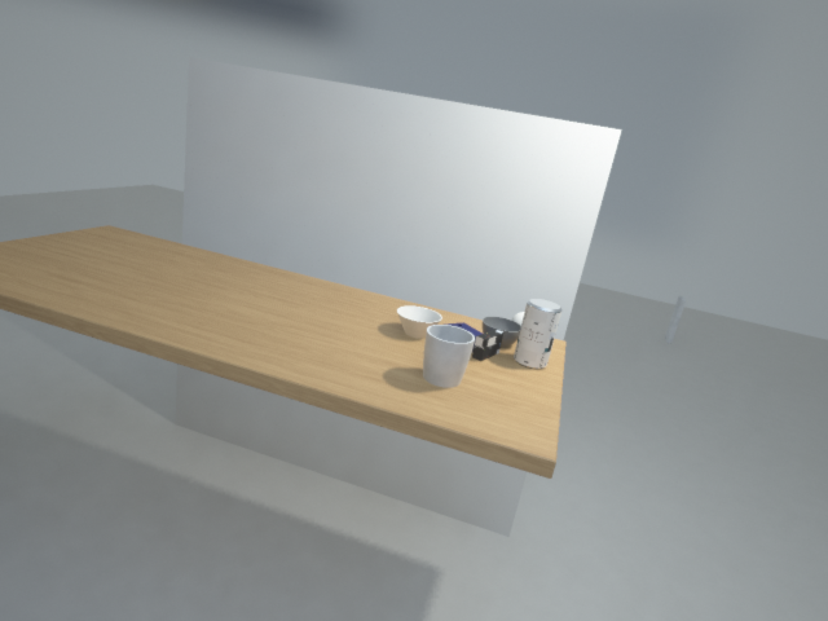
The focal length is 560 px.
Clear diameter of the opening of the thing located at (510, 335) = 0.08 meters
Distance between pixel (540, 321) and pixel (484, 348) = 0.11 meters
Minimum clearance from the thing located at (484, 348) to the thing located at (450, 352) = 0.09 meters
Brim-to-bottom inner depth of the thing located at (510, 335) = 0.04 meters
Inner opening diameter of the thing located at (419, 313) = 0.09 meters
